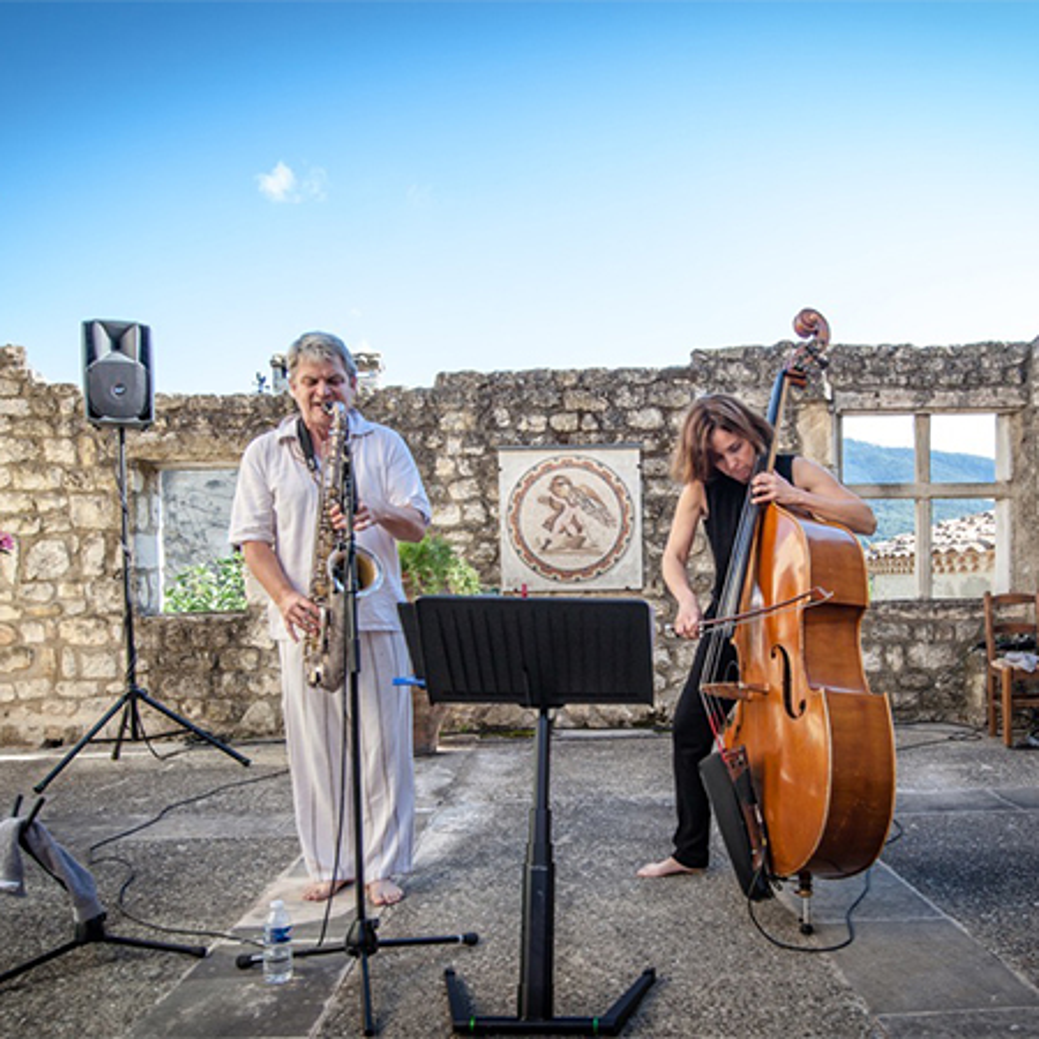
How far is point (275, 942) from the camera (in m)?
2.289
